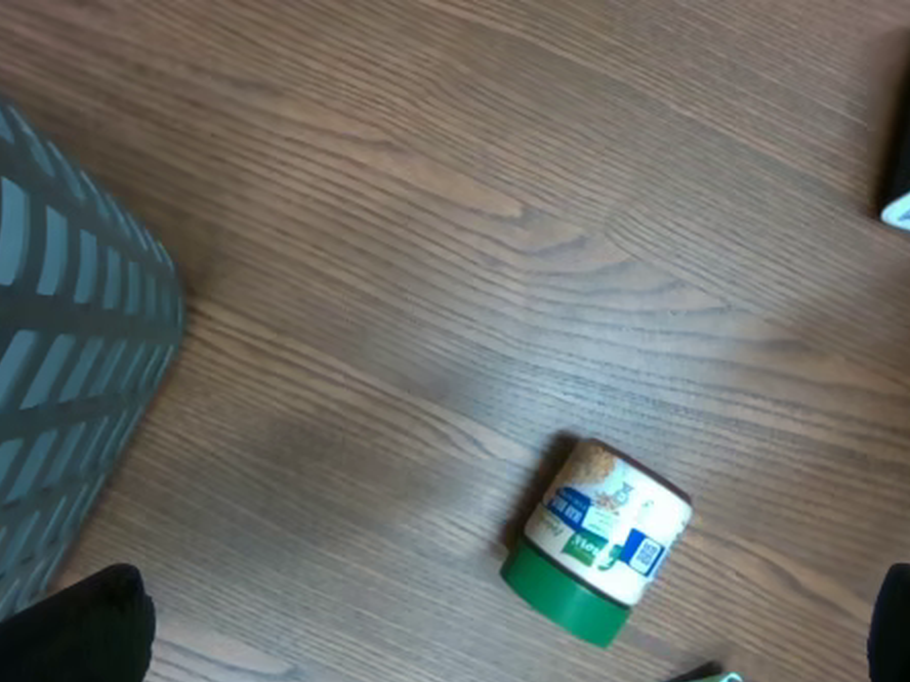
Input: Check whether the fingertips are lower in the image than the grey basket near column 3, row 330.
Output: yes
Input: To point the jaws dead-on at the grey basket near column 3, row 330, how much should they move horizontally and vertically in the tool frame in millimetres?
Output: 114 mm to the left, then 10 mm up
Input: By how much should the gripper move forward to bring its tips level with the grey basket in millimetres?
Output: 77 mm
